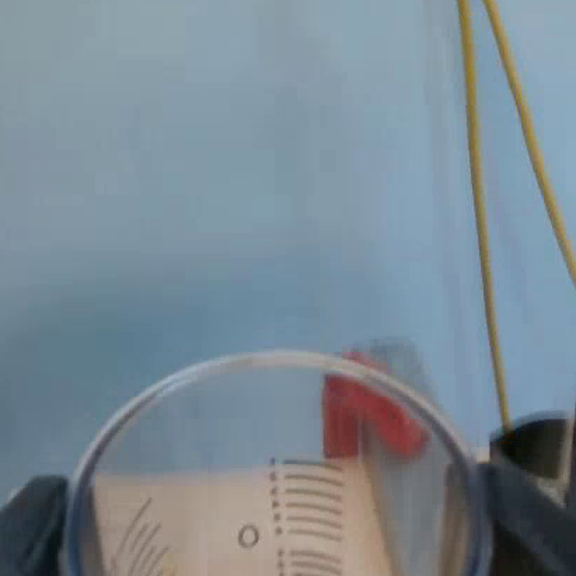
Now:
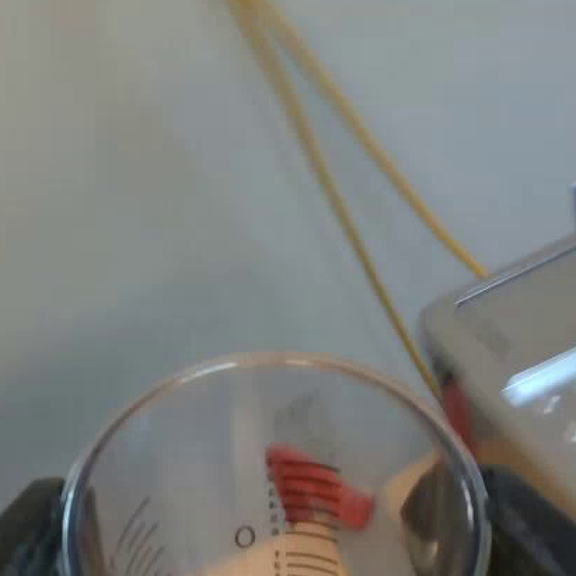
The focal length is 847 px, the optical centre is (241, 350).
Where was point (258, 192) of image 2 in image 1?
[400, 184]
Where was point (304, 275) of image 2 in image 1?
[415, 289]
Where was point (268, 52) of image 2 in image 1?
[463, 42]
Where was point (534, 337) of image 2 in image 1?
out of view
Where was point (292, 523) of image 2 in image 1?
moved
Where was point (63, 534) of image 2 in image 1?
on the gripper
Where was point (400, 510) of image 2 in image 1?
moved
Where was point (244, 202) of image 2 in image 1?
[383, 189]
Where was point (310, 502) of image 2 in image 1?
moved
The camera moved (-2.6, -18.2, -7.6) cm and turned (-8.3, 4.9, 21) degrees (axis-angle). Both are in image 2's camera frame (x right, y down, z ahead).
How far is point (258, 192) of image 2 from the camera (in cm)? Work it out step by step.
Same point in image 1: (400, 184)
Lens distortion: small
Corrected for the turn = (400, 184) rotated by (8.3, -4.9, -21) degrees = (238, 22)
Parallax in y = 22 - 192 = -170 px
Pixels from centre = 22 - 350 = -328 px
Depth = (focal length * move down - pixels from centre * move ahead) / parallax = (847 * (-18.2) - (-328) * (-7.6)) / (-170) = (-15415.4 - 2492.8) / (-170) = -17908.2 / (-170) = 105.3 cm
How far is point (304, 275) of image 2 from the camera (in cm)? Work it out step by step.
Same point in image 1: (415, 289)
Lens distortion: small
Corrected for the turn = (415, 289) rotated by (8.3, -4.9, -21) degrees = (289, 121)
Parallax in y = 121 - 275 = -154 px
Pixels from centre = 121 - 350 = -229 px
Depth = (focal length * move down - pixels from centre * move ahead) / parallax = (847 * (-18.2) - (-229) * (-7.6)) / (-154) = (-15415.4 - 1740.4) / (-154) = -17155.8 / (-154) = 111.4 cm
